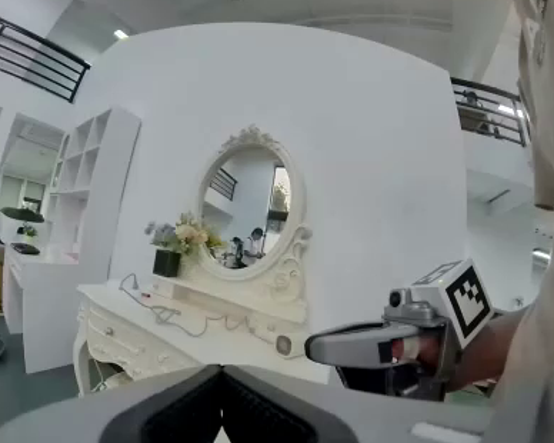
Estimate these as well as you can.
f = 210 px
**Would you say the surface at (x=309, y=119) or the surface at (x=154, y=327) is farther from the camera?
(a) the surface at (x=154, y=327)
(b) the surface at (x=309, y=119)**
(b) the surface at (x=309, y=119)

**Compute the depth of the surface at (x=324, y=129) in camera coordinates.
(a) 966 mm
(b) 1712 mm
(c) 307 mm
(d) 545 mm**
(a) 966 mm

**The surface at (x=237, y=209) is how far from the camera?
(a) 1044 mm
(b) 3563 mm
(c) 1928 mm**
(a) 1044 mm

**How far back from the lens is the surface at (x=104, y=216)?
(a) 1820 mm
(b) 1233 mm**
(b) 1233 mm

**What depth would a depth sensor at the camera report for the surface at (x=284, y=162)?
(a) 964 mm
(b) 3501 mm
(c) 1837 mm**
(a) 964 mm

